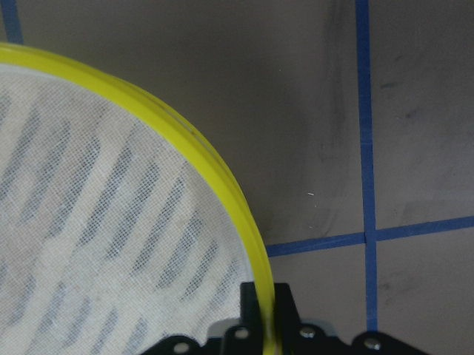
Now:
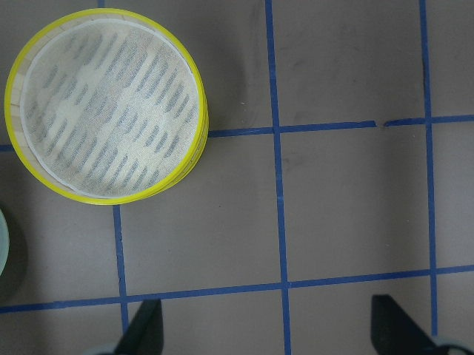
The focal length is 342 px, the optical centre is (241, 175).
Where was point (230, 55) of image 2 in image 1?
[287, 105]
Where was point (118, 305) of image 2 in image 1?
out of view
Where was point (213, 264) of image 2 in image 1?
out of view
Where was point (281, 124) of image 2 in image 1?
[378, 226]
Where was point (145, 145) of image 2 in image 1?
out of view
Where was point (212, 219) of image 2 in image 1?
out of view
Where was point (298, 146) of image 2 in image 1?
[408, 262]
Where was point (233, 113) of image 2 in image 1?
[294, 213]
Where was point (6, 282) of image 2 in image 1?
out of view
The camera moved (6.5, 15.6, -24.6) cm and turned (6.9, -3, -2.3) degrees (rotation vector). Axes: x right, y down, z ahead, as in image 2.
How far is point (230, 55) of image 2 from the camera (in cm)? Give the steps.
Same point in image 1: (287, 105)
Lens distortion: small
Without the rotation = (287, 105) rotated by (-6.9, 3, 2.3) degrees = (306, 149)
Disparity in y = 149 − 55 = 94 px
Pixels from centre = 149 − 175 = -26 px
Depth = (focal length × move down − pixels from centre × move ahead) ÷ disparity = (342 × 15.6 − (-26) × (-24.6)) ÷ 94 = (5335.2 − 639.6) ÷ 94 = 4695.6 ÷ 94 = 50.0 cm
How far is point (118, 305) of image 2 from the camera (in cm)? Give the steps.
Same point in image 1: out of view, so can't triangulate
Estimated depth ≈ 51.1 cm
